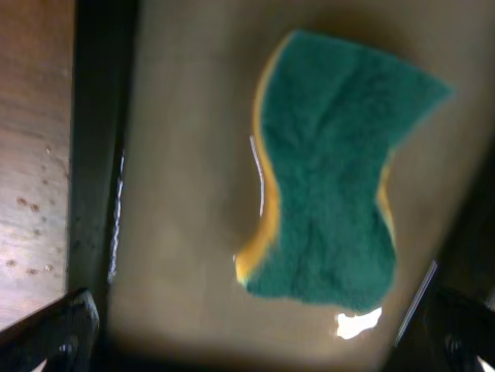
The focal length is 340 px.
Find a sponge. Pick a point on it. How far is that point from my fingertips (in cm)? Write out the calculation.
Where the fingertips would meet: pixel (260, 305), depth: about 9.5 cm
Sponge: pixel (343, 98), depth: about 12.9 cm
Ahead = object depth - fingertip depth = 12.9 - 9.5 = 3.4 cm
Right of the fingertips: about 3.2 cm
Down from the fingertips: about -6.7 cm
Straight-line distance = sqrt(ahead^2 + right^2 + down^2) = sqrt(3.4^2 + 3.2^2 + (-6.7)^2) = 8.2 cm
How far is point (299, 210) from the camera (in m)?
0.14
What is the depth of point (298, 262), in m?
0.15
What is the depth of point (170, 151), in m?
0.16
